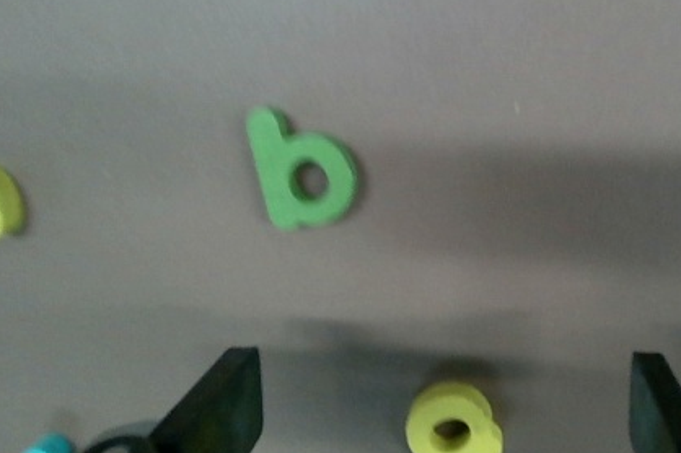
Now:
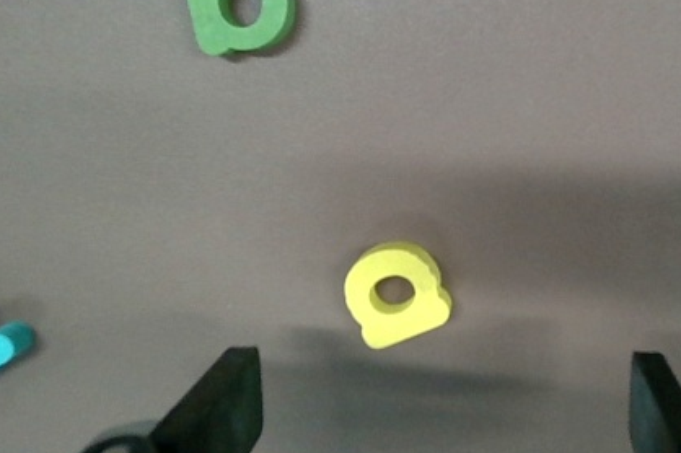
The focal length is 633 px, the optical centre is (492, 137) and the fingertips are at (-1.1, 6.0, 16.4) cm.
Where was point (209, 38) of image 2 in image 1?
[279, 212]
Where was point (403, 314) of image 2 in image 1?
out of view
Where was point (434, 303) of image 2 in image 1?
[488, 443]
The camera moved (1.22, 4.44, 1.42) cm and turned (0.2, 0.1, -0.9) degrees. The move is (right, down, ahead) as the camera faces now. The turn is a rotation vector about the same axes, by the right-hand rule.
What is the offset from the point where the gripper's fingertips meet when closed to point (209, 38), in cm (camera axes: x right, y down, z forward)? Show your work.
In image 1: (279, 212)
Lens distortion: small
Corrected for the turn = (279, 212) rotated by (-0.2, -0.1, 0.9) degrees = (277, 211)
Parallax in y = 211 - 38 = 173 px
Pixels from centre = 211 - 137 = 74 px
Depth = (focal length * move down - pixels from centre * move ahead) / parallax = (633 * 4.44 - 74 * 1.42) / 173 = (2810.52 - 105.08) / 173 = 2705.44 / 173 = 15.6 cm
Right of the camera = (x - centre x) * depth / focal length = (209 - 492) * 15.6 / 633 = -7.0 cm
Down from the camera = (y - centre y) * depth / focal length = (38 - 137) * 15.6 / 633 = -2.4 cm
Offset = (right, down, depth) - fingertips = (-7.0, -2.4, 15.6) - (-1.1, 6.0, 16.4) = (-5.9, -8.4, -0.8) cm
Between the fingers? no
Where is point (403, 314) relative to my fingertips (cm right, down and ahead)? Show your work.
In image 1: out of view, so can't triangulate
Depth by eye ~ 16.6 cm
Right of the camera = (x - centre x) * depth / focal length = (403 - 492) * 16.6 / 633 = -2.3 cm
Down from the camera = (y - centre y) * depth / focal length = (314 - 137) * 16.6 / 633 = 4.6 cm
Offset = (right, down, depth) - fingertips = (-2.3, 4.6, 16.6) - (-1.1, 6.0, 16.4) = (-1.2, -1.4, 0.2) cm
Between the fingers? maybe
